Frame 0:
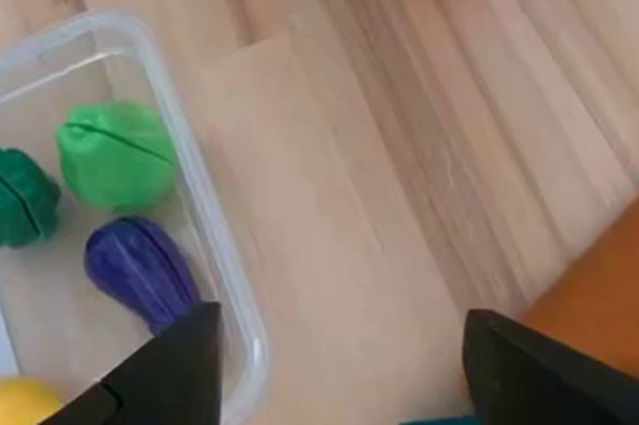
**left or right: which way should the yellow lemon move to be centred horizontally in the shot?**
right

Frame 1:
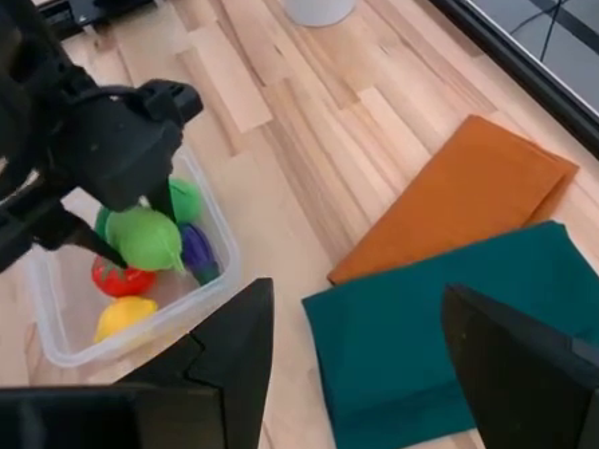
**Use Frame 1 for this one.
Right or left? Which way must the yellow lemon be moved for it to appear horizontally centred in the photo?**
right

